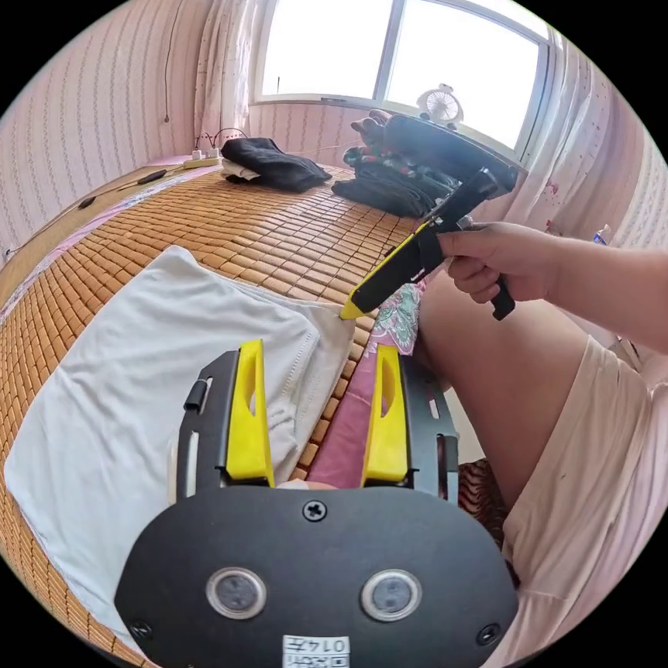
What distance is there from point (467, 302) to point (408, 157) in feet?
1.648

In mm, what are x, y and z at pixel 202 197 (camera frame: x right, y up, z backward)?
(-385, 411, -503)

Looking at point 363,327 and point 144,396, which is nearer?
point 144,396

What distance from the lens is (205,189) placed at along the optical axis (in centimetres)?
54.8

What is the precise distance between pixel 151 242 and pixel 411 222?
0.634 meters

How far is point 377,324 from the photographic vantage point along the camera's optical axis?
11.31 inches

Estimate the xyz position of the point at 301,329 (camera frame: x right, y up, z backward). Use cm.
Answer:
(-3.6, 0.5, -24.6)

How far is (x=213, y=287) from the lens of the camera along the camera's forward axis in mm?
266

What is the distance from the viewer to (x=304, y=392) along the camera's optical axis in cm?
20.6

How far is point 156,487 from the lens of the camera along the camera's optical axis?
0.399 ft

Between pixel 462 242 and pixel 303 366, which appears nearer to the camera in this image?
pixel 462 242

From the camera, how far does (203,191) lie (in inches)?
21.19

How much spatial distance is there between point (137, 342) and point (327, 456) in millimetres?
258

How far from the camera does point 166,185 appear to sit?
24.02 inches

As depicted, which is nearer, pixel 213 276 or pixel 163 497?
pixel 163 497

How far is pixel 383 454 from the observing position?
0.064 metres

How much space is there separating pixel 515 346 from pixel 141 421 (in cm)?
40.5

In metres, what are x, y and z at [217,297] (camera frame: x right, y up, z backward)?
(-0.152, 0.049, -0.259)

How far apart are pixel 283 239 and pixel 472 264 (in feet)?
1.058

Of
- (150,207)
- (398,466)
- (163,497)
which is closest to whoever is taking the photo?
(398,466)

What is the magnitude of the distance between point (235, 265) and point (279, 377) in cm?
20.9

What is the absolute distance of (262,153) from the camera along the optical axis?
0.546 m

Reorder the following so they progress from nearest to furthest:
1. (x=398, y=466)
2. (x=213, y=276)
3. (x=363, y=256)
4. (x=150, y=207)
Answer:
(x=398, y=466) → (x=213, y=276) → (x=363, y=256) → (x=150, y=207)
